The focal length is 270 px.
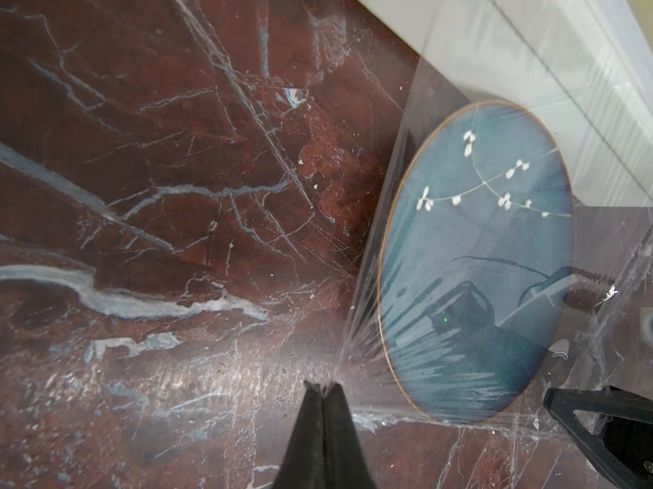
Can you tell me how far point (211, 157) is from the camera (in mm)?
136

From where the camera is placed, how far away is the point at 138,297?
5.02 inches

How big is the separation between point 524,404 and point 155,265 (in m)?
0.359

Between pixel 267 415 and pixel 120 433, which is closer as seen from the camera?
pixel 120 433

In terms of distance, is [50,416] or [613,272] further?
[613,272]

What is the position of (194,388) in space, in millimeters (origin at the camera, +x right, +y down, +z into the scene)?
(-68, 70, 142)

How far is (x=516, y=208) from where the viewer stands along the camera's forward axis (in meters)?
0.211

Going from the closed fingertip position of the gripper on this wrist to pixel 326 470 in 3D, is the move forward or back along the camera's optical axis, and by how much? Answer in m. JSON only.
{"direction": "back", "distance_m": 0.032}

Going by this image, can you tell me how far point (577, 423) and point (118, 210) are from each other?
0.327 metres

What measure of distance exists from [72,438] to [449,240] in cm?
23.1

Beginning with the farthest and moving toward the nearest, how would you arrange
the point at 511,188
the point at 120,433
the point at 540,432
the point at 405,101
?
the point at 540,432, the point at 511,188, the point at 405,101, the point at 120,433

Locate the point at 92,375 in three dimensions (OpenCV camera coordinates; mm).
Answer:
(-105, 55, 122)

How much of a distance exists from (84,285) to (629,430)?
14.34 inches

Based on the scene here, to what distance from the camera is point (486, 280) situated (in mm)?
215

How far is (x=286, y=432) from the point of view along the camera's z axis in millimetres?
168

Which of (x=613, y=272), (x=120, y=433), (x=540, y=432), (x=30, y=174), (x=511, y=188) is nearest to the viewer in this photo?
(x=30, y=174)

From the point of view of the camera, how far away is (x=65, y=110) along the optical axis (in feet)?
0.363

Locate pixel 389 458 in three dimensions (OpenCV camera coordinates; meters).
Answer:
(0.047, 0.151, 0.208)

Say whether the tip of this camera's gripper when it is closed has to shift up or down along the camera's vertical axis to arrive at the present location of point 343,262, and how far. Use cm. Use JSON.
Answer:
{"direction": "up", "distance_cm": 3.9}

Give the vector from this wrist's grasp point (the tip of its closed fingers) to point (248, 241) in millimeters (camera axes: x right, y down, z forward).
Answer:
(-41, -52, 52)

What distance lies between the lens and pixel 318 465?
2.49 inches

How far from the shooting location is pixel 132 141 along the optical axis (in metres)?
0.121

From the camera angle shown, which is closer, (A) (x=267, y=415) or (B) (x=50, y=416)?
(B) (x=50, y=416)

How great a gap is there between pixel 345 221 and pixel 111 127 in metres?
0.123

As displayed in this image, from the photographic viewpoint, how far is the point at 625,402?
0.671 feet

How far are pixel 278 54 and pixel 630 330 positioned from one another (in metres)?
0.573

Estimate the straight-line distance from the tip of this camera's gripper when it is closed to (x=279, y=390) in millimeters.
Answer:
79
